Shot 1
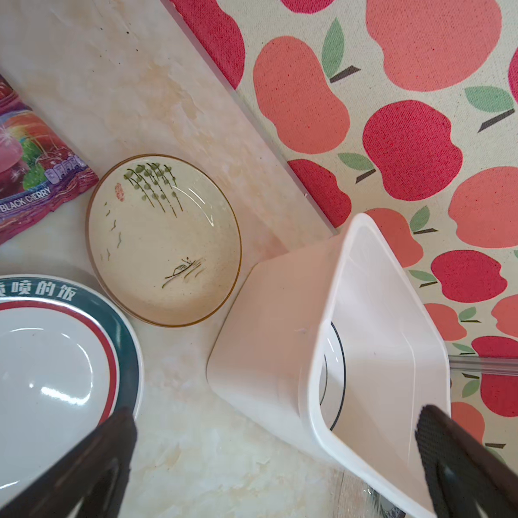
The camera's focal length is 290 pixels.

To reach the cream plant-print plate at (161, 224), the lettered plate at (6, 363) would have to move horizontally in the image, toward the right.
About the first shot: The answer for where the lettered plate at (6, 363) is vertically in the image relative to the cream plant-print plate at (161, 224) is down.
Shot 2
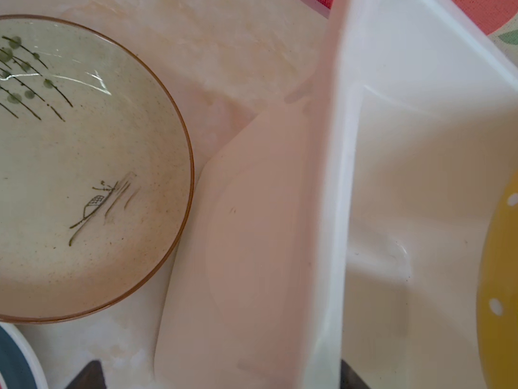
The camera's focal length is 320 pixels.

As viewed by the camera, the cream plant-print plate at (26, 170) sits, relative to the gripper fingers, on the left.
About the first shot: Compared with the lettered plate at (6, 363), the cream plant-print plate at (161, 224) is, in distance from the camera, farther.
